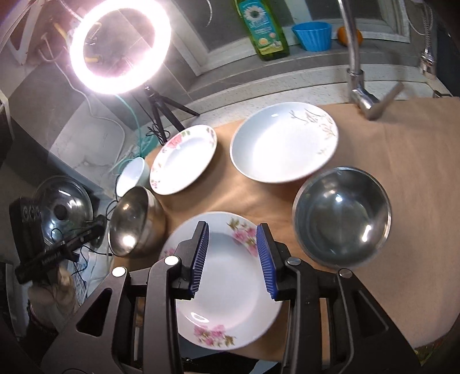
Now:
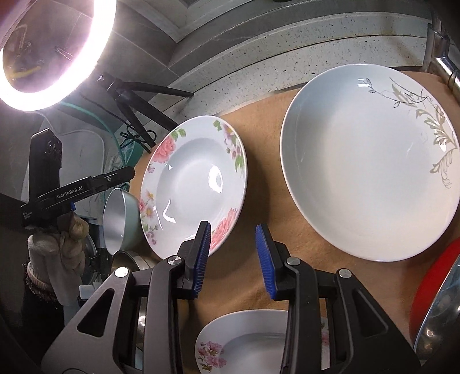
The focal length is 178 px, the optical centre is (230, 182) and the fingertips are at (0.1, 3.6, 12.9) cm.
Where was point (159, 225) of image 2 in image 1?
[161, 181]
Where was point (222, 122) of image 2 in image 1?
[210, 129]
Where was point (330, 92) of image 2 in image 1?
[267, 118]
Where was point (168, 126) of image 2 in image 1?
[180, 129]
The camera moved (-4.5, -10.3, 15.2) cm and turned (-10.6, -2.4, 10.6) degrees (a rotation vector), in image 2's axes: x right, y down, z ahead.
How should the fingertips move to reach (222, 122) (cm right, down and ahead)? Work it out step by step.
Match in image 1: (210, 129)
Lens distortion: too large to triangulate
Depth ~ 18.3 cm
Right of the camera ~ -0.9 cm
Down from the camera ~ -6.3 cm
From the fingertips = (right, down, depth) - fingertips = (-0.9, -6.3, 18.3) - (0.1, 3.6, 12.9) = (-1.0, -9.9, 5.4) cm
Would the fingertips close on that exact spot? no
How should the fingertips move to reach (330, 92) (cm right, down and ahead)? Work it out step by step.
Match in image 1: (267, 118)
Lens distortion: too large to triangulate
Depth ~ 14.1 cm
Right of the camera ~ 10.0 cm
Down from the camera ~ -9.0 cm
From the fingertips = (right, down, depth) - fingertips = (10.0, -9.0, 14.1) - (0.1, 3.6, 12.9) = (9.9, -12.6, 1.2) cm
Would the fingertips close on that exact spot? no
